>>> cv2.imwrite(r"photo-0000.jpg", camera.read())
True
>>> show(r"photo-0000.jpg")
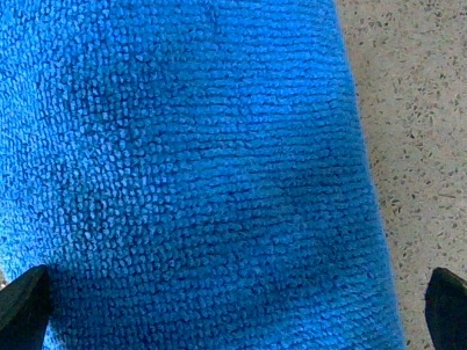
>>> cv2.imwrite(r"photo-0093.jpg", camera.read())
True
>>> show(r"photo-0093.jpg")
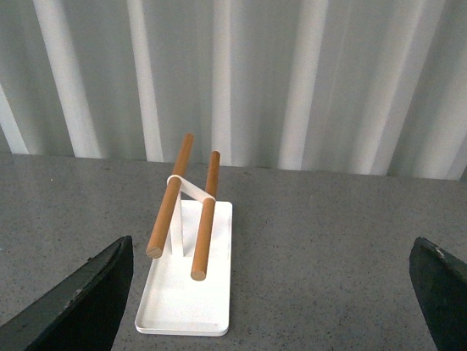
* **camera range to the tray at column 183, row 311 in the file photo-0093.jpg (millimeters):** 404
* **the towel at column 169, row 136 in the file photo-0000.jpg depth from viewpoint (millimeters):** 90
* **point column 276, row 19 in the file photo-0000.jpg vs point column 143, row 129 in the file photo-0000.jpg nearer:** point column 143, row 129 in the file photo-0000.jpg
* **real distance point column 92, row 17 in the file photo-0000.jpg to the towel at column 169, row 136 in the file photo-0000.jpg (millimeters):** 27
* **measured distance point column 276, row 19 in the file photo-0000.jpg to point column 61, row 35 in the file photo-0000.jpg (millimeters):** 49
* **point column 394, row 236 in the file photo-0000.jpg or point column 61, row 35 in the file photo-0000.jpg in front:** point column 61, row 35 in the file photo-0000.jpg
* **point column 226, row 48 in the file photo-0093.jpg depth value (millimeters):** 573
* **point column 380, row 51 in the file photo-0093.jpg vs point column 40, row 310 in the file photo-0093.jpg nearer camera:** point column 40, row 310 in the file photo-0093.jpg
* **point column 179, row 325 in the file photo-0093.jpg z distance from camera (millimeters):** 388
